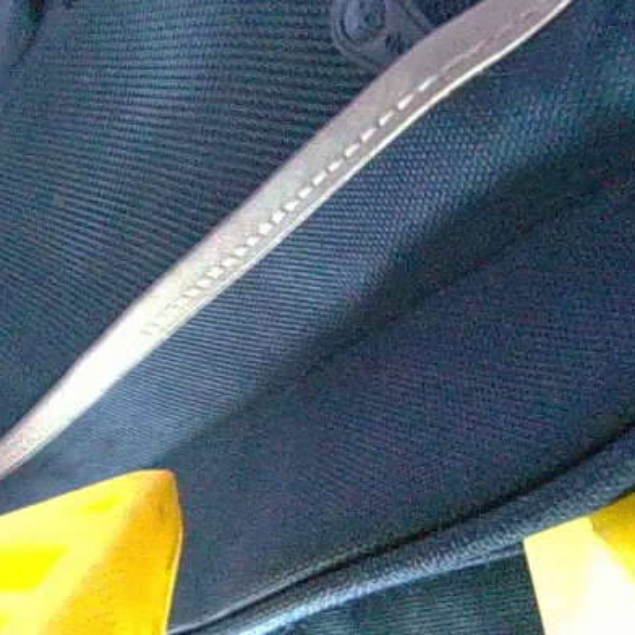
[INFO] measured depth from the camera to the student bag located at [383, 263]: 4.1 in
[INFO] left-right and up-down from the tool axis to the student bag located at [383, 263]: right 0.2 in; up 1.0 in
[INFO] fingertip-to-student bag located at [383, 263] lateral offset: right 0.2 in
